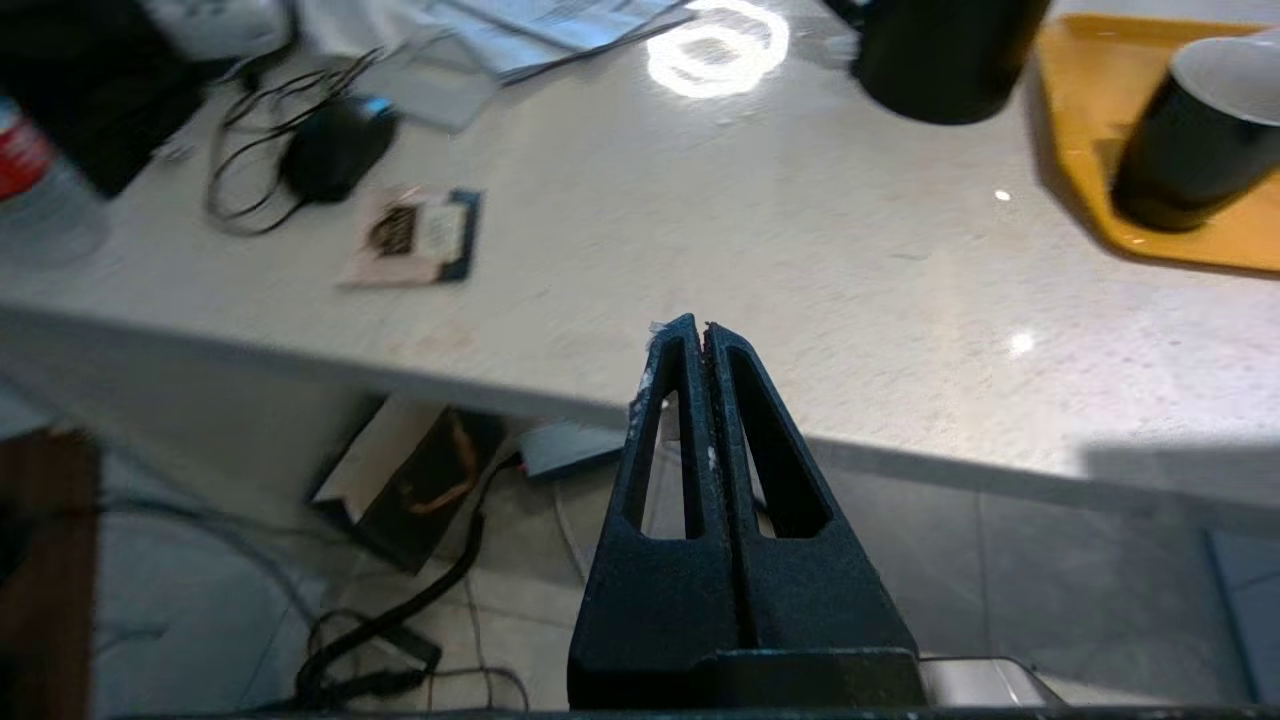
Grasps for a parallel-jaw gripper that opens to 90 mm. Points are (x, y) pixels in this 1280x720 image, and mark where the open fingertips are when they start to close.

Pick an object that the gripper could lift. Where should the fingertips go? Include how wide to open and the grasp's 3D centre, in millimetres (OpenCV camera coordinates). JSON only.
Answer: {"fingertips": [[262, 182], [378, 181]], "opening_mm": 88, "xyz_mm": [-243, -138, 484]}

